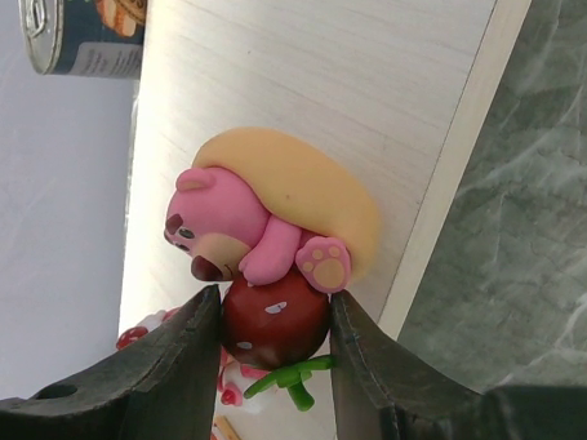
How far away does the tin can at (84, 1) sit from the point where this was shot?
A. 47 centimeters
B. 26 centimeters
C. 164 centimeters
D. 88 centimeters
B. 26 centimeters
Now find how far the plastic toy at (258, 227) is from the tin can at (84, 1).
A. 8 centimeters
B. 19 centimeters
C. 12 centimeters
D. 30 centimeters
B. 19 centimeters
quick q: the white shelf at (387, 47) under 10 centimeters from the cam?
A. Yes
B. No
B. No
